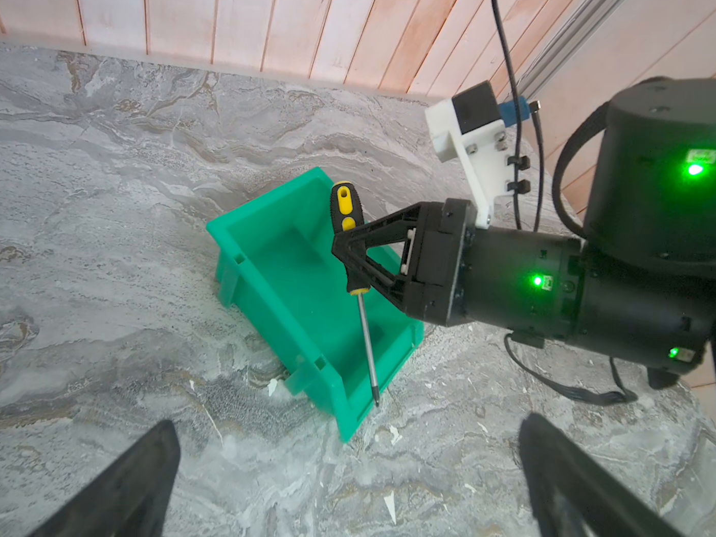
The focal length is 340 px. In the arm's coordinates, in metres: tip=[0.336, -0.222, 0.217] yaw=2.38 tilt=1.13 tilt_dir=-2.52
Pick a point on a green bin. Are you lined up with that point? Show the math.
Green bin: pixel (278, 271)
Going straight down, the gripper lands at: (240, 478)
Gap right in the image ≈ 0.007 m
Gap up in the image ≈ 0.159 m
Image right, in the arm's axes = (cos(yaw), sin(yaw)) = (cos(2.38), sin(2.38)) = (-0.724, 0.690)
Image up, in the arm's axes = (-sin(yaw), cos(yaw)) = (-0.690, -0.724)
Move = gap right × image right + gap up × image up = 0.007 × (-0.724, 0.690) + 0.159 × (-0.690, -0.724) = (-0.115, -0.110) m
Goal = tip + move = (0.336, -0.222) + (-0.115, -0.110) = (0.221, -0.332) m
Distance to move = √((-0.115)² + (-0.110)²) = 0.159 m
Lined up (within 0.02 m)? 0.159 ≥ 0.02, so no
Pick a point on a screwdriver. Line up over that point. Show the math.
Screwdriver: pixel (346, 207)
Going straight down, the gripper lands at: (240, 478)
Gap right in the image ≈ 0.036 m
Gap up in the image ≈ 0.157 m
Image right, in the arm's axes = (cos(yaw), sin(yaw)) = (cos(2.38), sin(2.38)) = (-0.724, 0.690)
Image up, in the arm's axes = (-sin(yaw), cos(yaw)) = (-0.690, -0.724)
Move = gap right × image right + gap up × image up = 0.036 × (-0.724, 0.690) + 0.157 × (-0.690, -0.724) = (-0.134, -0.089) m
Goal = tip + move = (0.336, -0.222) + (-0.134, -0.089) = (0.202, -0.311) m
Distance to move = √((-0.134)² + (-0.089)²) = 0.161 m
Lined up before the move (within 0.02 m)? 0.161 ≥ 0.02, so no
